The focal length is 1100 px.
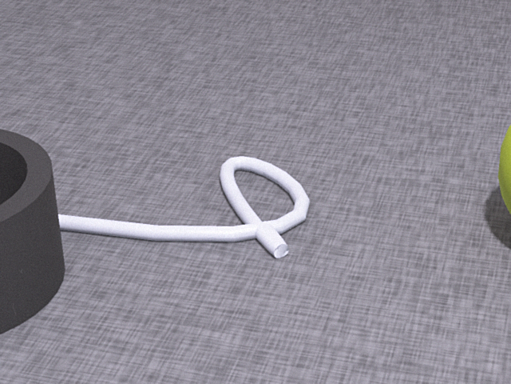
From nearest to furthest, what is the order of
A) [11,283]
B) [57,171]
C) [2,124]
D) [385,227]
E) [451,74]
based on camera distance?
[11,283], [385,227], [57,171], [2,124], [451,74]

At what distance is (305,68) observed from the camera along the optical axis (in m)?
0.643

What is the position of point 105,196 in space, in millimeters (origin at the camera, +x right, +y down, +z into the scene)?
(-71, 2, 519)

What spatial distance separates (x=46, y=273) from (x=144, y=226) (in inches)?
2.26

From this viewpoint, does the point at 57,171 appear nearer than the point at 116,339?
No

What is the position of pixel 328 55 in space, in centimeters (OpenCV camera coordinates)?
(4.4, -8.1, 65.8)

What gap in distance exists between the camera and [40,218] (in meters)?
0.428

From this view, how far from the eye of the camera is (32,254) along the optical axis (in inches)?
16.82

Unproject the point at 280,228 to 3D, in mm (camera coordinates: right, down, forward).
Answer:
(11, 16, 482)

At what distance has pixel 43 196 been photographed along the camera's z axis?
428 millimetres

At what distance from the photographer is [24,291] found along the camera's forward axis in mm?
429

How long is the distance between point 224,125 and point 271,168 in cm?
6.5

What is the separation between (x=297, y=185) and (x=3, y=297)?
15.2cm

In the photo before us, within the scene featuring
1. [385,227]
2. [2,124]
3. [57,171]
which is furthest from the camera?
[2,124]

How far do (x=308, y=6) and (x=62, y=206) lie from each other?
28.4 centimetres

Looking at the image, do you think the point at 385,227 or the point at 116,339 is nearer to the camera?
the point at 116,339

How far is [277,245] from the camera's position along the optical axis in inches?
18.37

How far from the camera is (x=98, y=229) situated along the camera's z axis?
1.593 feet

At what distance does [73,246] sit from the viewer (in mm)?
481

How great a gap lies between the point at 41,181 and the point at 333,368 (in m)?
0.136

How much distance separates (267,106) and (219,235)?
0.456ft

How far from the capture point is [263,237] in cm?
47.4
